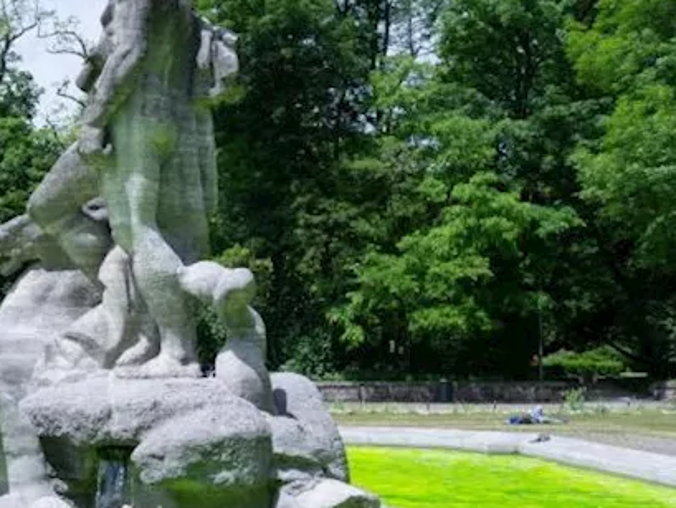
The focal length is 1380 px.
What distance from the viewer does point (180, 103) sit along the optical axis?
1258 centimetres

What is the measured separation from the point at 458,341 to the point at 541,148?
689 centimetres

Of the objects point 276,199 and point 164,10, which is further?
point 276,199

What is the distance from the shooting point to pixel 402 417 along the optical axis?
33.2 m

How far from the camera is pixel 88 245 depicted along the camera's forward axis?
13963mm

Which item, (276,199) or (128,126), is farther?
(276,199)

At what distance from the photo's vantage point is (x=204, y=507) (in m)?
10.5

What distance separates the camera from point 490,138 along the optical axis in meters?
41.4

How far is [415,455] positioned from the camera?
22557mm

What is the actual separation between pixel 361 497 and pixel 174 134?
393 cm

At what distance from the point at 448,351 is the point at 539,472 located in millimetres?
24039

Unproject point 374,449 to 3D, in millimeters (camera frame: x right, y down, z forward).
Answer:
(603, 3381, 24076)

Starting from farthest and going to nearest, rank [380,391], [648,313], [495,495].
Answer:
[648,313] → [380,391] → [495,495]

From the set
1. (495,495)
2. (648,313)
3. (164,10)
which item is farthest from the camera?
(648,313)

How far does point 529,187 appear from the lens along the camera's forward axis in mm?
45070

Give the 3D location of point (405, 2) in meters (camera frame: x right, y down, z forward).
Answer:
(2.26, -8.75, 49.19)

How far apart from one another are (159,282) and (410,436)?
13.0m

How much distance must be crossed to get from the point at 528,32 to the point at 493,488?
2996 centimetres

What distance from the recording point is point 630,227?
4079cm

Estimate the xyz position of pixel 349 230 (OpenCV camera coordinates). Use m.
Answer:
(0.30, -0.69, 42.34)

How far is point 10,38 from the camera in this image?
1885 inches

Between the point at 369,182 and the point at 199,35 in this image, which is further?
the point at 369,182

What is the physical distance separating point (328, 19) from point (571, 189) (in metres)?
9.50
